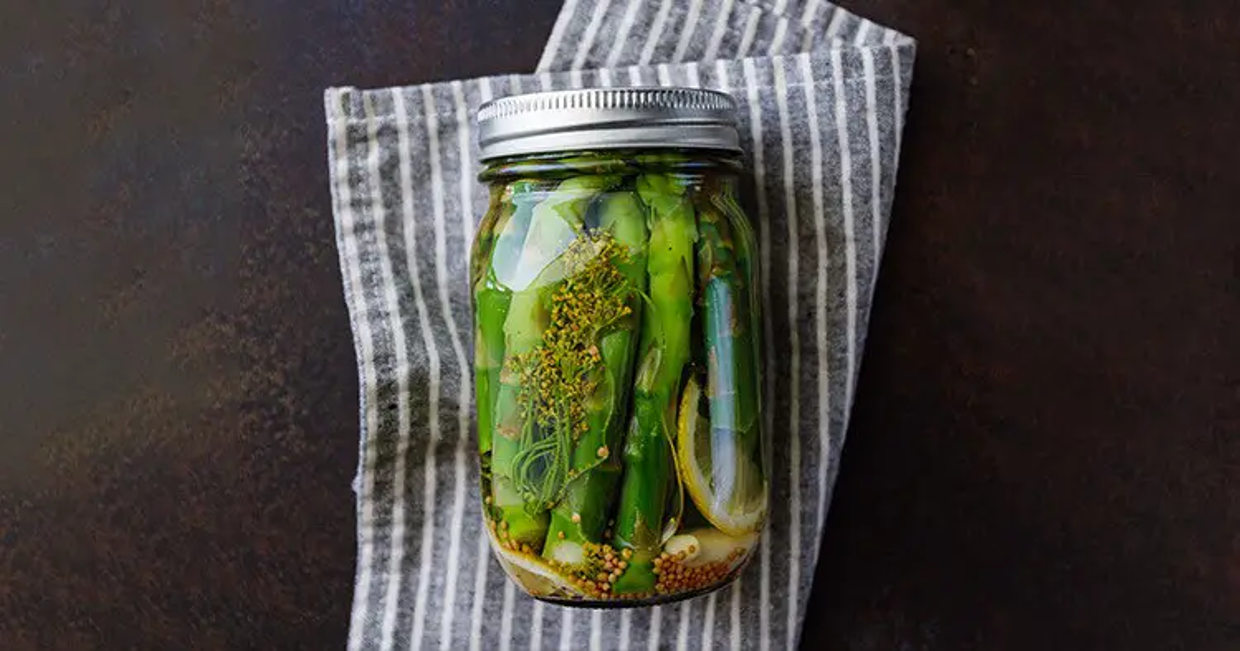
Input: Determine whether the glass mason jar seen at <619, 346> is narrower than 5.1 cm. Yes or no?
Output: No.
Input: Give me a length estimate for the dill sprig seen at <567, 367>. I need it in cm.
Output: 7.6
Input: Give the true size of the green asparagus spear seen at <657, 379> along its longest axis. I need it in cm.
Output: 11.2
Input: camera to the glass mason jar seen at <619, 346> distance pls
I need it in cm.
Output: 44.4
Input: What's the real length of the glass mason jar seen at <619, 346>, longest dimension? I need it in cm.
Output: 13.8
